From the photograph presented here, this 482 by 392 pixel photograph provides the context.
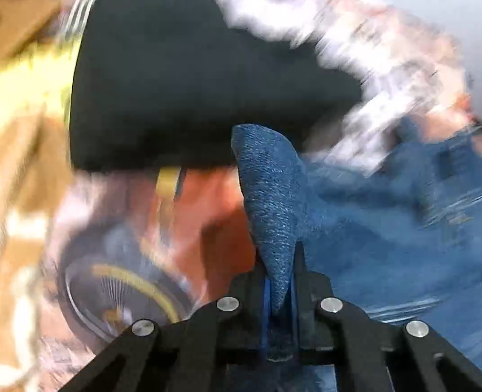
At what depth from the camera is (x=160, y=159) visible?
0.225 m

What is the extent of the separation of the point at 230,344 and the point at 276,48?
332 mm

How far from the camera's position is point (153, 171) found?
0.237 metres

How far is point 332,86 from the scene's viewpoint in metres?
0.218

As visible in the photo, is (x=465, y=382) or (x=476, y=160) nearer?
(x=465, y=382)

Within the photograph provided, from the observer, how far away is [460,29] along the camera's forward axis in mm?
957

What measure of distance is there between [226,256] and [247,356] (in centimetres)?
15.1

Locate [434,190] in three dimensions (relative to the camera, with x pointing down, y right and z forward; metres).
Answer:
(-0.003, 0.176, 0.208)

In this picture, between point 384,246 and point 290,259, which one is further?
point 384,246

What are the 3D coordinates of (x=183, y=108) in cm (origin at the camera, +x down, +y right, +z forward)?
(-6.3, -4.3, 19.2)

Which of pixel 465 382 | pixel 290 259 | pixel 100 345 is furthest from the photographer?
pixel 100 345

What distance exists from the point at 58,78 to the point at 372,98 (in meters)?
0.352

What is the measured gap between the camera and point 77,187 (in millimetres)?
222

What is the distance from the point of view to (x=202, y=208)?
0.240 metres

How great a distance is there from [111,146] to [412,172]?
0.826 feet

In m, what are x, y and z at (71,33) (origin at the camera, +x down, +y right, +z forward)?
(-0.200, -0.229, 0.261)

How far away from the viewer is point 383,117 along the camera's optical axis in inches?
10.61

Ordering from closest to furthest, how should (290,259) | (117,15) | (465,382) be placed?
(465,382), (290,259), (117,15)

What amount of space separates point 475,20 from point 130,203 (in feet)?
5.886

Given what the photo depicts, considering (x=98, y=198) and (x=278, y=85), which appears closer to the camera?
(x=278, y=85)

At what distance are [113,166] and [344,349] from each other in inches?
8.59

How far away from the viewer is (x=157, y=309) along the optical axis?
0.194m

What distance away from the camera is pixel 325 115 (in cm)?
21.9
